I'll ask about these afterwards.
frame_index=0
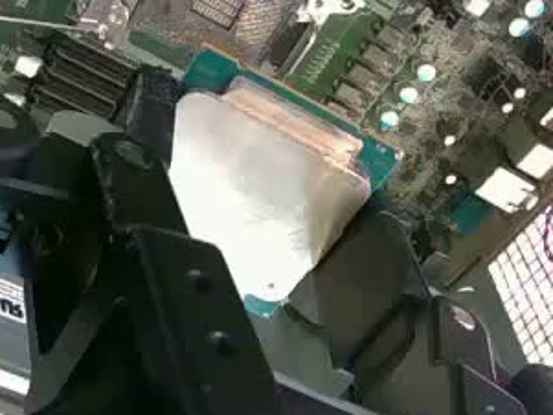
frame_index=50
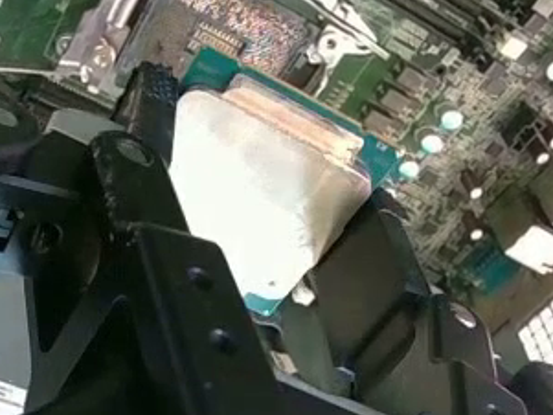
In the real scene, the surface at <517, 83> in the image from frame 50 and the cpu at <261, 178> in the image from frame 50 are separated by 18 centimeters, point to point.
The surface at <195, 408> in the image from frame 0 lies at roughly 7 centimeters from the camera.
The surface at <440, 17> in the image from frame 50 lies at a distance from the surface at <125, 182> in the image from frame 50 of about 19 centimeters.
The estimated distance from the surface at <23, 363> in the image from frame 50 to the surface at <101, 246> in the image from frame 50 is 16 centimeters.
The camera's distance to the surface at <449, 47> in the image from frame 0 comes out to 32 centimeters.
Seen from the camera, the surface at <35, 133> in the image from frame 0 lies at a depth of 10 centimeters.
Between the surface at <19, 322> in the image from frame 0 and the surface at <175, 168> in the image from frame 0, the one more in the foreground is the surface at <175, 168> in the image from frame 0.
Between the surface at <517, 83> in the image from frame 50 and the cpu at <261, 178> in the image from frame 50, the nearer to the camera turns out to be the cpu at <261, 178> in the image from frame 50.
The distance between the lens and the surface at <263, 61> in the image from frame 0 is 32 centimeters.
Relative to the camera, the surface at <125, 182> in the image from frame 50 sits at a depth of 10 centimeters.
